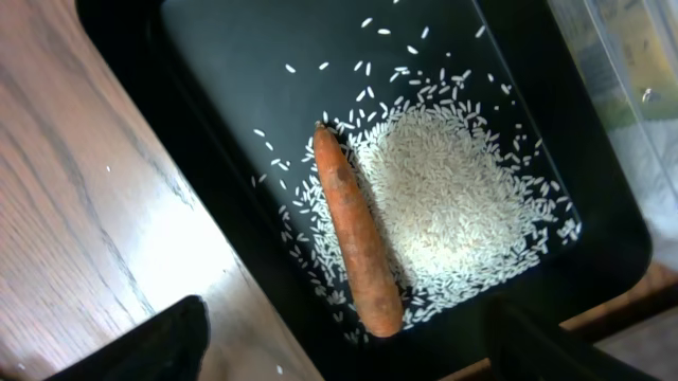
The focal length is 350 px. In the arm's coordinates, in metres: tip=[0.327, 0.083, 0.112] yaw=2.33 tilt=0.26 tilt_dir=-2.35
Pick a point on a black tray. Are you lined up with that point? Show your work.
Black tray: pixel (585, 275)
Going straight down, the gripper lands at: (341, 215)
Error right in the picture ≈ 0.142 m
Error up in the picture ≈ -0.034 m
Picture right, in the arm's axes = (cos(yaw), sin(yaw)) = (cos(2.33), sin(2.33)) = (-0.688, 0.725)
Picture up, in the arm's axes = (-sin(yaw), cos(yaw)) = (-0.725, -0.688)
Move = error right × picture right + error up × picture up = 0.142 × (-0.688, 0.725) + (-0.034) × (-0.725, -0.688) = (-0.073, 0.126) m
Target = tip + move = (0.327, 0.083) + (-0.073, 0.126) = (0.254, 0.209) m
Distance to move = √((-0.073)² + 0.126²) = 0.146 m
Lined up (within 0.02 m)? 0.146 ≥ 0.02, so no
